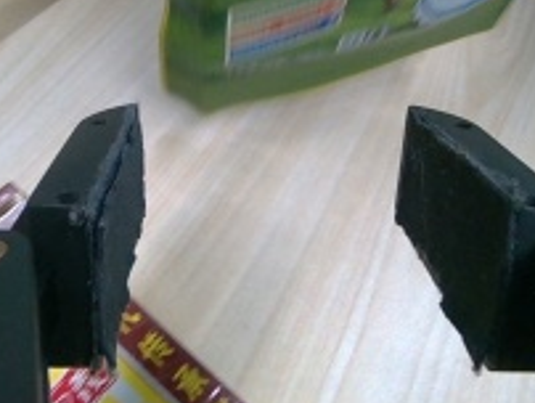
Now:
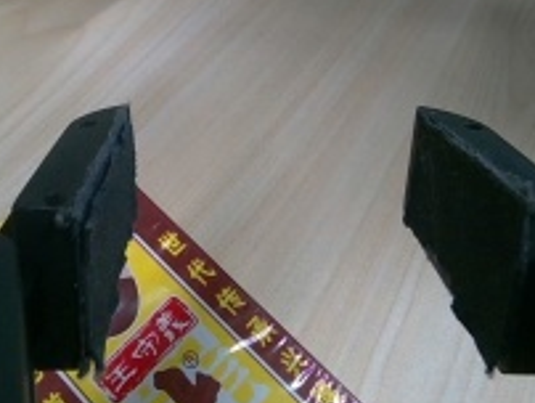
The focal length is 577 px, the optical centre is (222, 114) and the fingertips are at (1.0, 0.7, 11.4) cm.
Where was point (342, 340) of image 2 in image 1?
[288, 377]
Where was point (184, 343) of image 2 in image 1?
out of view
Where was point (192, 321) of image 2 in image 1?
[111, 377]
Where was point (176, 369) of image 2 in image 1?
out of view
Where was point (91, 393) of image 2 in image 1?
out of view
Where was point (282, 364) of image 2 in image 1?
out of view
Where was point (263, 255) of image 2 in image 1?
[200, 286]
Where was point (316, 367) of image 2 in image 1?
out of view
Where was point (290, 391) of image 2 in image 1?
out of view
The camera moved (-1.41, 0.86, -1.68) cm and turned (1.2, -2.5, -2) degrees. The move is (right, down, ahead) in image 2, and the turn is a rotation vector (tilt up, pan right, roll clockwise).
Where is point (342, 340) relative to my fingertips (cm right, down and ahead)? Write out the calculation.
Match in image 1: (288, 377)
Lens distortion: small
Without the rotation = (288, 377) rotated by (-1.2, 2.5, 2) degrees = (305, 396)
Disparity in y = 396 - 340 = 56 px
Pixels from centre = 396 - 114 = 282 px
Depth = (focal length · move down - pixels from centre · move ahead) / disparity = (577 · 0.86 - 282 · (-1.68)) / 56 = (496.22 - (-473.76)) / 56 = 969.98 / 56 = 17.3 cm
Right of the camera = (x - centre x) · depth / focal length = (342 - 222) · 17.3 / 577 = 3.6 cm
Down from the camera = (y - centre y) · depth / focal length = (340 - 114) · 17.3 / 577 = 6.8 cm
Offset = (right, down, depth) - fingertips = (3.6, 6.8, 17.3) - (1.0, 0.7, 11.4) = (2.6, 6.1, 5.9) cm
Is that point where the fingertips would close? no
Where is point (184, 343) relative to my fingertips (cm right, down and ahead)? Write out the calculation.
Match in image 1: out of view, so can't triangulate
Estimated depth ≈ 14.3 cm
Right of the camera = (x - centre x) · depth / focal length = (184 - 222) · 14.3 / 577 = -0.9 cm
Down from the camera = (y - centre y) · depth / focal length = (343 - 114) · 14.3 / 577 = 5.7 cm
Offset = (right, down, depth) - fingertips = (-0.9, 5.7, 14.3) - (1.0, 0.7, 11.4) = (-1.9, 5.0, 2.9) cm
Is that point where the fingertips would close? no
